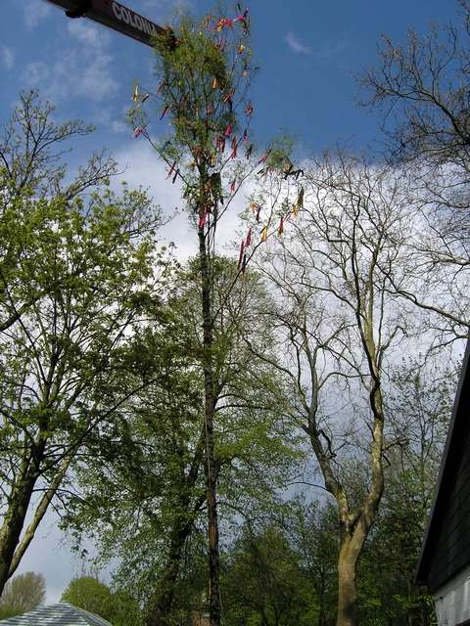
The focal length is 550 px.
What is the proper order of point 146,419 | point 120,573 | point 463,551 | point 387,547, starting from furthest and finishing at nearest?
point 387,547 > point 120,573 > point 146,419 > point 463,551

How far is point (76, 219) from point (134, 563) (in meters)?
10.4

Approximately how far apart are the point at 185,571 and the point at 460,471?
32.5 feet

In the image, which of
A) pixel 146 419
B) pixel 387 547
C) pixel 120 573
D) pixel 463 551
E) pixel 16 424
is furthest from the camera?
pixel 387 547

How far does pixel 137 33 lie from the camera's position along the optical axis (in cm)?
1706

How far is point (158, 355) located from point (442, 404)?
549 inches

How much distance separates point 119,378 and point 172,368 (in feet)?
4.32

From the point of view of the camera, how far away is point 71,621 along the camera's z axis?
11.9m

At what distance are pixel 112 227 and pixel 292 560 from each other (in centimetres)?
2061

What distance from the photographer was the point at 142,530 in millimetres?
16297

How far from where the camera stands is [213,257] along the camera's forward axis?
1145 centimetres

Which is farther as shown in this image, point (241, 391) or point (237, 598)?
point (237, 598)

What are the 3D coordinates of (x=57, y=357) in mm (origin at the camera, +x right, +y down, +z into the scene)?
(-3933, 986, 12133)

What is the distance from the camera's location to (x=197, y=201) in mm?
11516

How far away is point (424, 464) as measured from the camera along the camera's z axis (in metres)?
24.9

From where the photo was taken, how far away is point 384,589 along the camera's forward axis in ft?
97.4

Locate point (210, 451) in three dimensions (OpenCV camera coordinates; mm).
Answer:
(-443, 2456, 9719)

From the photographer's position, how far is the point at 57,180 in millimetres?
15367

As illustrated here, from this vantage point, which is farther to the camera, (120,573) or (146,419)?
(120,573)

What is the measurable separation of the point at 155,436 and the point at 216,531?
21.3 ft

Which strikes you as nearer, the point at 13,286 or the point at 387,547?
the point at 13,286

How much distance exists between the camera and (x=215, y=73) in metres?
12.0

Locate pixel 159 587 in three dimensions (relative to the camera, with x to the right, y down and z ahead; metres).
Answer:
(-2.20, 7.96, 15.89)
